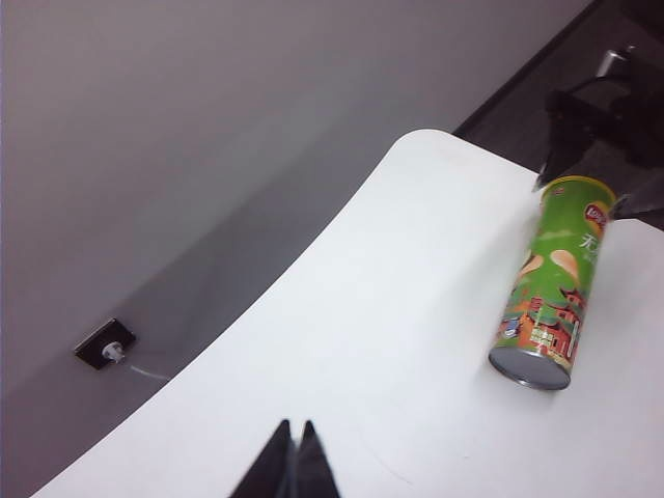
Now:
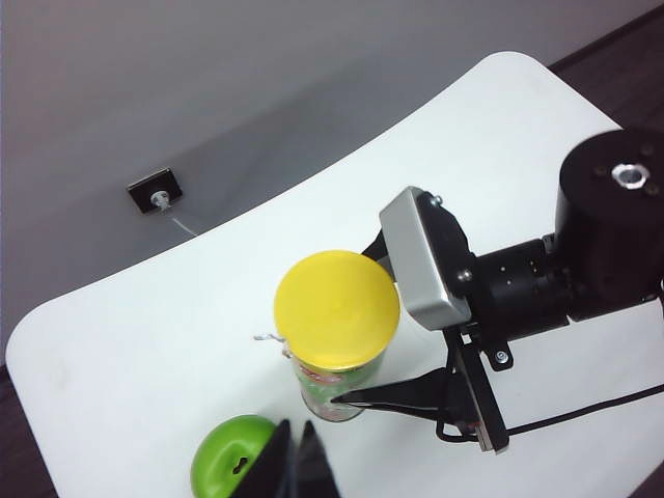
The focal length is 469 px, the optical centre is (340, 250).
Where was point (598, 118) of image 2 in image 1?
[519, 175]
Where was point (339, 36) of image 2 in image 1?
[257, 146]
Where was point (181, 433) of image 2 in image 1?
out of view
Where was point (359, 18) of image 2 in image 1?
[272, 125]
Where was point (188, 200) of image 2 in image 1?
[143, 343]
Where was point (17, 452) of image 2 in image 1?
out of view
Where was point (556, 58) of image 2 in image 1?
[478, 104]
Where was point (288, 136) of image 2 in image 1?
[234, 249]
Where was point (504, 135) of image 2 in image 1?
[431, 216]
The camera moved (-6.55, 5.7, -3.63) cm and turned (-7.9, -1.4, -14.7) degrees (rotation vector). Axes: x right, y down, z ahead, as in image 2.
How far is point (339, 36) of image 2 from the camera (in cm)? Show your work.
Match in image 1: (257, 146)
Lens distortion: small
With the camera's turn undone = (257, 146) rotated by (7.9, 1.4, 14.7) degrees = (304, 59)
Parallax in x = 304 − 339 = -35 px
Pixels from centre = 304 − 340 = -36 px
Depth = (focal length × move right − pixels from centre × move ahead) / parallax = (469 × (-6.55) − (-36) × (-3.63)) / (-35) = (-3071.95 − 130.68) / (-35) = -3202.63 / (-35) = 91.5 cm
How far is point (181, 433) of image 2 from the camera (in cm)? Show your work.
Match in image 1: out of view, so can't triangulate
Estimated depth ≈ 42.8 cm
